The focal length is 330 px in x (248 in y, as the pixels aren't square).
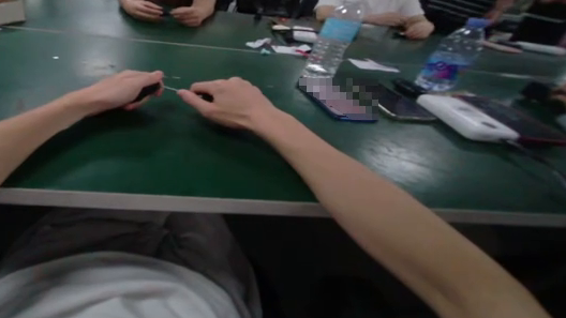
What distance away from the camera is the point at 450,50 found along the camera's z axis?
76.1 cm

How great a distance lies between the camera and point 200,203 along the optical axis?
0.317m

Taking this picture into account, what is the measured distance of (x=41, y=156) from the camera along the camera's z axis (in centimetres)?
30.7

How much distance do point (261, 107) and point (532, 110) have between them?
62.8 centimetres

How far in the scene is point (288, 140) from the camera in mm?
381

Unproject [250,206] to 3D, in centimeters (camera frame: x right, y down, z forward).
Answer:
(-3.2, 5.7, 33.8)

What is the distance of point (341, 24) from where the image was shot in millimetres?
618

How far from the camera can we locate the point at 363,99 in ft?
2.040

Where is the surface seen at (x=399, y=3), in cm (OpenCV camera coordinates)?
(57.5, -99.3, 163.2)

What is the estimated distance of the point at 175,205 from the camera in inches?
12.22

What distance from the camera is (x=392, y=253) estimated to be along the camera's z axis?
0.330 meters

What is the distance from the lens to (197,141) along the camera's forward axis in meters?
0.397

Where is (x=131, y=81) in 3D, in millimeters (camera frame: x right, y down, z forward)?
(-175, -116, 357)
